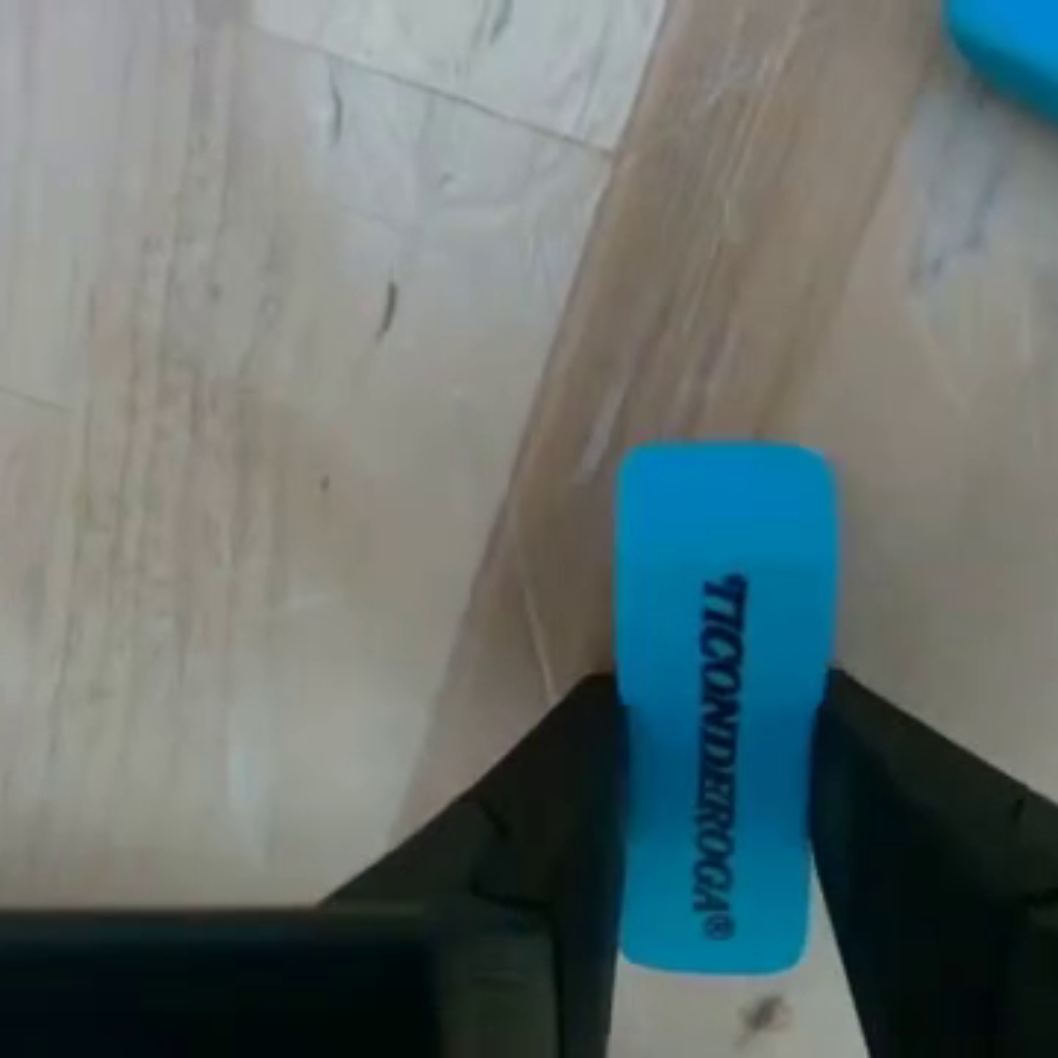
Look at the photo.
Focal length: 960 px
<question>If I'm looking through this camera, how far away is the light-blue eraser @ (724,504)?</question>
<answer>Looks like 3.4 inches.</answer>
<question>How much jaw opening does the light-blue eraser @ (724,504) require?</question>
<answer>My estimate is 0.7 inches.</answer>
